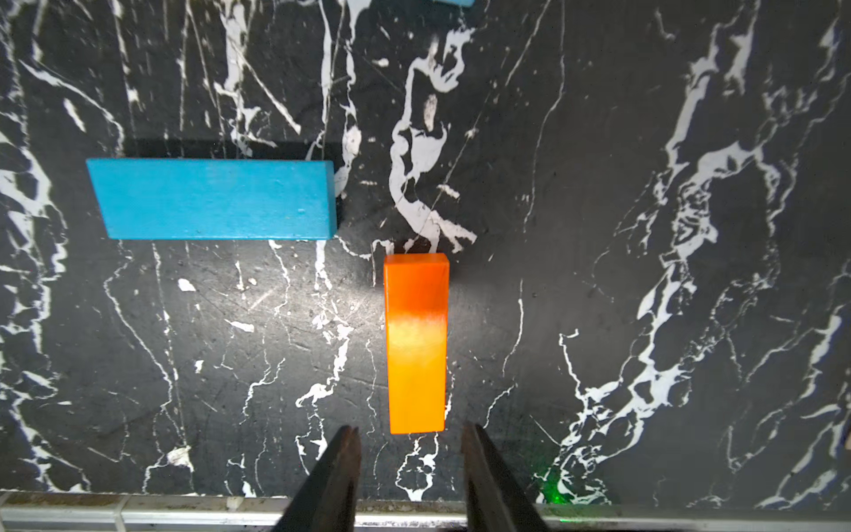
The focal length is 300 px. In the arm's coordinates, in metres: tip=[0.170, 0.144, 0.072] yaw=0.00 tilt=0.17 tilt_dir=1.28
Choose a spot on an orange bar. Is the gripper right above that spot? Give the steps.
Orange bar: at (415, 274)
Going straight down, the gripper lands at: (412, 359)
Gap right in the image ≈ 0.000 m
Gap up in the image ≈ 0.038 m
Image right, in the arm's axes = (cos(yaw), sin(yaw)) = (cos(0.00), sin(0.00)) = (1.000, 0.000)
Image up, in the arm's axes = (-sin(yaw), cos(yaw)) = (0.000, 1.000)
Move = gap right · image right + gap up · image up = 0.000 · (1.000, 0.000) + 0.038 · (0.000, 1.000) = (0.000, 0.038) m
Goal = tip + move = (0.170, 0.144) + (0.000, 0.038) = (0.170, 0.182) m
Length of the move = √(0.000² + 0.038²) = 0.038 m
Lined up (within 0.02 m)? 0.038 ≥ 0.02, so no
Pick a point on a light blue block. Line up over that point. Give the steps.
Light blue block: at (161, 198)
Going straight down, the gripper lands at: (412, 359)
Gap right in the image ≈ -0.098 m
Gap up in the image ≈ 0.066 m
Image right, in the arm's axes = (cos(yaw), sin(yaw)) = (cos(0.00), sin(0.00)) = (1.000, 0.000)
Image up, in the arm's axes = (-sin(yaw), cos(yaw)) = (0.000, 1.000)
Move = gap right · image right + gap up · image up = -0.098 · (1.000, 0.000) + 0.066 · (0.000, 1.000) = (-0.098, 0.066) m
Goal = tip + move = (0.170, 0.144) + (-0.098, 0.066) = (0.072, 0.210) m
Length of the move = √((-0.098)² + 0.066²) = 0.118 m
Lined up before the move (within 0.02 m)? 0.118 ≥ 0.02, so no
